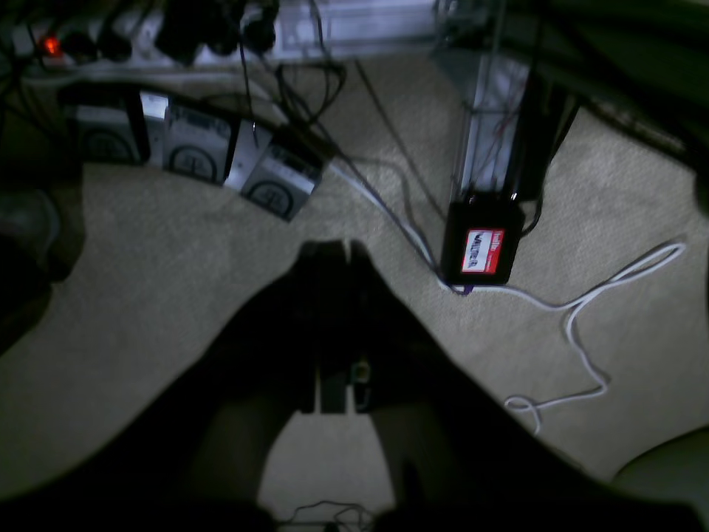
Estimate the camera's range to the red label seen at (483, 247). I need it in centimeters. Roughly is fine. 63 centimetres
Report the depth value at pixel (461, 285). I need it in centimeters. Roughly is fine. 66 centimetres
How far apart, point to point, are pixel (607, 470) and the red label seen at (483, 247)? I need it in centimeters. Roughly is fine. 89 centimetres
